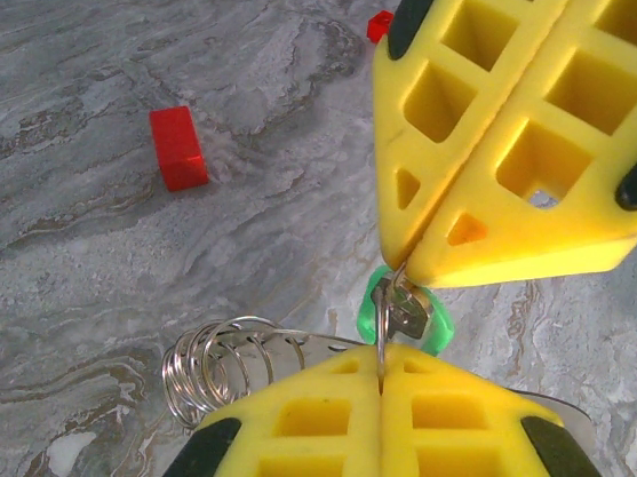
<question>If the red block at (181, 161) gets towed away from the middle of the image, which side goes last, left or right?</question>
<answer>right</answer>
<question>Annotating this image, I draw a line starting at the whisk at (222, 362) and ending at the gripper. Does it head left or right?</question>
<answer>right</answer>
